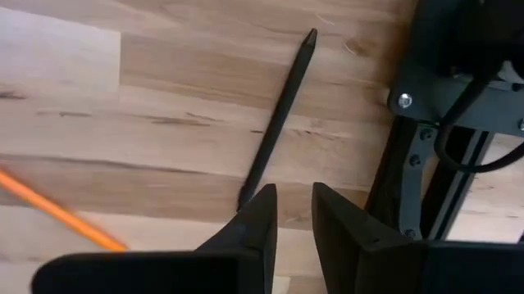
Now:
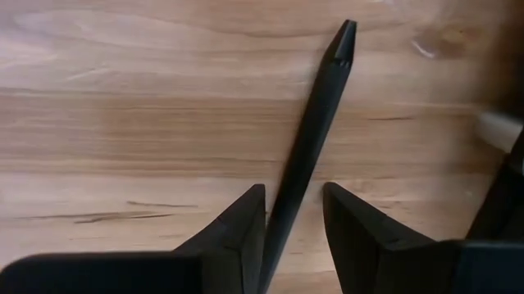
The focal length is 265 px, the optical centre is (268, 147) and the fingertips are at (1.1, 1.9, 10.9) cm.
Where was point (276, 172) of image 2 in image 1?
[271, 106]
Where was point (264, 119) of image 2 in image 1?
[268, 74]
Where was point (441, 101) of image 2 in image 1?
[359, 78]
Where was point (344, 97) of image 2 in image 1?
[308, 68]
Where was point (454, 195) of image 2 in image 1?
[370, 137]
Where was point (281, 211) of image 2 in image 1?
[271, 130]
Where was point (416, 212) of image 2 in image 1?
[349, 145]
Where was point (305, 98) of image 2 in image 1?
[290, 66]
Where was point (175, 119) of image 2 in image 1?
[225, 67]
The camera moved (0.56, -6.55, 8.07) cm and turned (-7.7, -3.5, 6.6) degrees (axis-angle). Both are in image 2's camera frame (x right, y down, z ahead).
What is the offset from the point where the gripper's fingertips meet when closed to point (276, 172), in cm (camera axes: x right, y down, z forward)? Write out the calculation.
Match in image 1: (271, 106)
Lens distortion: small
With the camera's turn undone = (271, 106) rotated by (7.7, 3.5, -6.6) degrees = (281, 67)
Disparity in y = 67 − 172 = -105 px
Pixels from centre = 67 − 147 = -80 px
Depth = (focal length × move down − pixels from centre × move ahead) ÷ disparity = (265 × (-6.55) − (-80) × 8.07) ÷ (-105) = (-1735.75 − (-645.6)) ÷ (-105) = -1090.15 ÷ (-105) = 10.4 cm
Right of the camera = (x − centre x) × depth ÷ focal length = (276 − 268) × 10.4 ÷ 265 = 0.3 cm
Down from the camera = (y − centre y) × depth ÷ focal length = (172 − 147) × 10.4 ÷ 265 = 1.0 cm
Offset = (right, down, depth) − fingertips = (0.3, 1.0, 10.4) − (1.1, 1.9, 10.9) = (-0.8, -0.9, -0.5) cm
Between the fingers? yes
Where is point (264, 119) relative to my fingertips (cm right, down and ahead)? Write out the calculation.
Match in image 1: (268, 74)
Lens distortion: small
With the camera's turn undone = (268, 74) rotated by (7.7, 3.5, -6.6) degrees = (274, 34)
Disparity in y = 34 − 119 = -85 px
Pixels from centre = 34 − 147 = -113 px
Depth = (focal length × move down − pixels from centre × move ahead) ÷ disparity = (265 × (-6.55) − (-113) × 8.07) ÷ (-85) = (-1735.75 − (-911.91)) ÷ (-85) = -823.84 ÷ (-85) = 9.7 cm
Right of the camera = (x − centre x) × depth ÷ focal length = (264 − 268) × 9.7 ÷ 265 = -0.1 cm
Down from the camera = (y − centre y) × depth ÷ focal length = (119 − 147) × 9.7 ÷ 265 = -1.0 cm
Offset = (right, down, depth) − fingertips = (-0.1, -1.0, 9.7) − (1.1, 1.9, 10.9) = (-1.2, -2.9, -1.2) cm
Between the fingers? no
